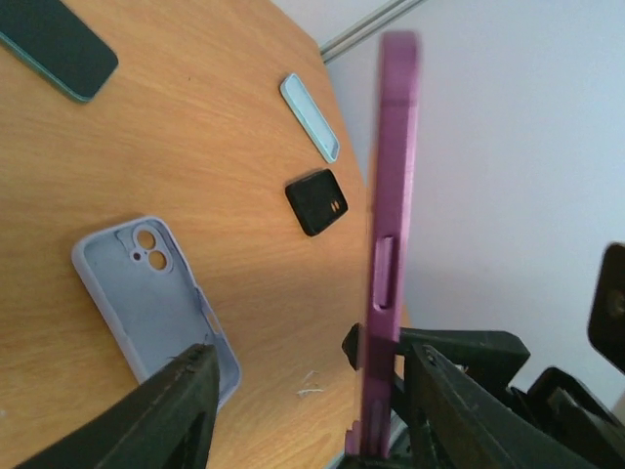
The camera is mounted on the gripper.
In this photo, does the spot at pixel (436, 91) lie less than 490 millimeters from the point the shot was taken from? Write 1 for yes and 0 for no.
0
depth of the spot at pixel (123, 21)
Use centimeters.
35.4 centimeters.
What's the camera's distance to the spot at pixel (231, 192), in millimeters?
399 millimeters.
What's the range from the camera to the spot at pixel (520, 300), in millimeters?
655 millimeters.
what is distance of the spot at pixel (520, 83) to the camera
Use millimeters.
668 millimeters.
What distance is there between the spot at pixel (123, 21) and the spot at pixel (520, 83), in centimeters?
63.4 centimeters.
